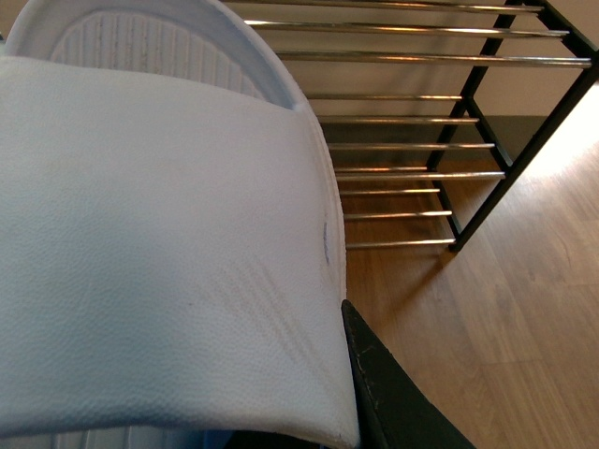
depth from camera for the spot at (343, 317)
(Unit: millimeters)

80 millimeters.

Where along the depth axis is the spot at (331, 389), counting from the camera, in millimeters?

64 millimeters.

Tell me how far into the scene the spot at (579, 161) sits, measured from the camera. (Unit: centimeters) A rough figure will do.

83 centimeters.

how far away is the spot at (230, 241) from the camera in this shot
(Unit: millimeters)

63 millimeters.

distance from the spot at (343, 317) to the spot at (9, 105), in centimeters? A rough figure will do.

8 centimeters.

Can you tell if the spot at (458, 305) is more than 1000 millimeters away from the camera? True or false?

False.

